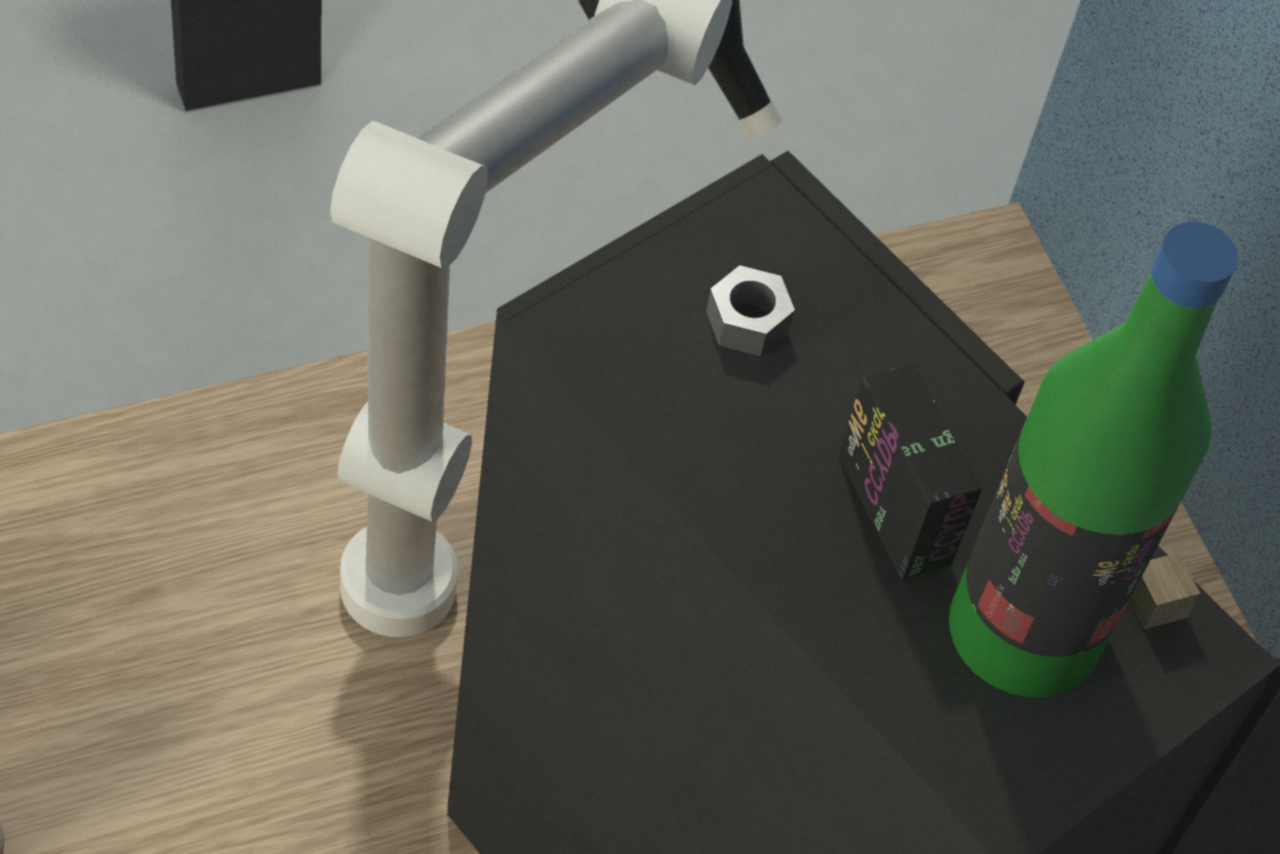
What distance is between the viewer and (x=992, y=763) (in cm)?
122.0

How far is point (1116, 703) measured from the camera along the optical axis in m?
1.245

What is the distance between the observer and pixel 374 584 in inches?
74.00

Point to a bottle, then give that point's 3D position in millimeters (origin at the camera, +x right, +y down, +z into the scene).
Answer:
(1094,481), at (192, 23, 1090)

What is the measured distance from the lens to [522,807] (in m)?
1.687

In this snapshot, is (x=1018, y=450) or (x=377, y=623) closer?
(x=1018, y=450)

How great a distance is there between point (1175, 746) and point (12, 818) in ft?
2.925

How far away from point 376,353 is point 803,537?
44.3 centimetres

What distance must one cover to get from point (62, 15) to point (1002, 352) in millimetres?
1628

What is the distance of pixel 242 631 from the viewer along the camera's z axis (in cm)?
188.7

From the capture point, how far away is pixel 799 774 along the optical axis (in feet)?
4.323

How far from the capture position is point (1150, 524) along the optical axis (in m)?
1.119

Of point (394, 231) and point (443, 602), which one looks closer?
point (394, 231)

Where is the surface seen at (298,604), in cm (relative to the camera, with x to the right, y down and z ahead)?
(-25.2, 13.1, 190.5)

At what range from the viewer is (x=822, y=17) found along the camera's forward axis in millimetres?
3415

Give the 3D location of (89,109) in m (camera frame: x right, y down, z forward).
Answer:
(-0.681, -0.393, 3.198)

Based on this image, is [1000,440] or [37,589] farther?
[37,589]

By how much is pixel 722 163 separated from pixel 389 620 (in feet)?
4.885
